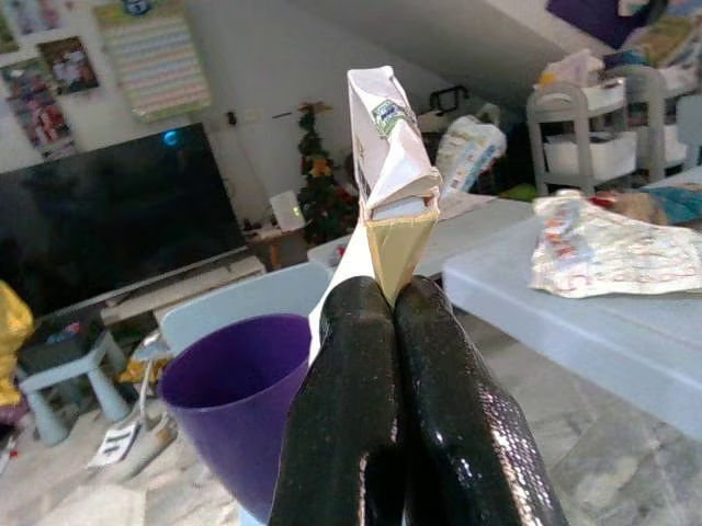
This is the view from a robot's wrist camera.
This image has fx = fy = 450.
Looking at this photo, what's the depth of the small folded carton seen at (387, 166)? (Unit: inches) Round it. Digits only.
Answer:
4
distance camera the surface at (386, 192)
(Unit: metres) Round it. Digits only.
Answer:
0.09
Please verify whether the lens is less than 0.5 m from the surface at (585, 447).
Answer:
No.
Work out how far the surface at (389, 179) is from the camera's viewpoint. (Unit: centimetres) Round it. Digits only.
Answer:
9
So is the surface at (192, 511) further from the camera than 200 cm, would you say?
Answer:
No.
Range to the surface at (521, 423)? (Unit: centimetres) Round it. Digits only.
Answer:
6
